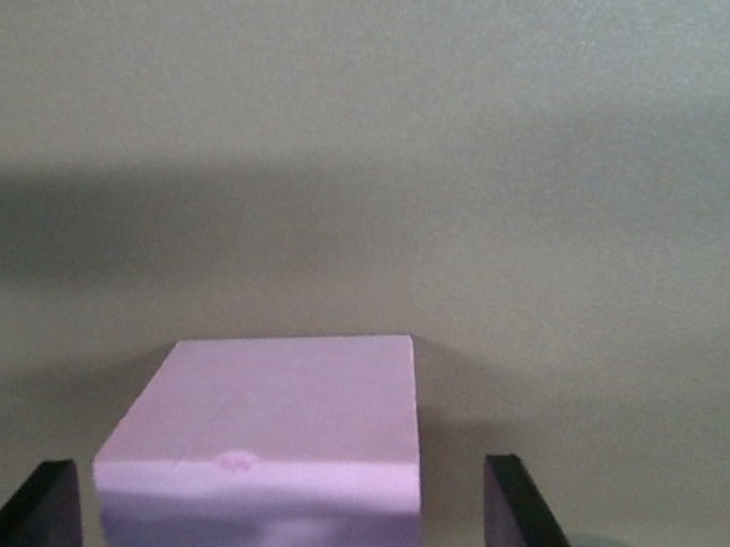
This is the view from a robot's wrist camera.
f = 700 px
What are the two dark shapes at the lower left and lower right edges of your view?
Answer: They are the fingers of your gripper.
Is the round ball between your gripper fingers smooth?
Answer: It's a block, not a ball.
Find out if the light pink block at pixel x=273, y=499 is farther than 51 millimetres from the camera
Answer: yes
Guess how far the spot at x=128, y=463 is from the lens. No need to be exact.
Answer: 123 millimetres
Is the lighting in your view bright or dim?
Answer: Fairly dim, with soft shadows.
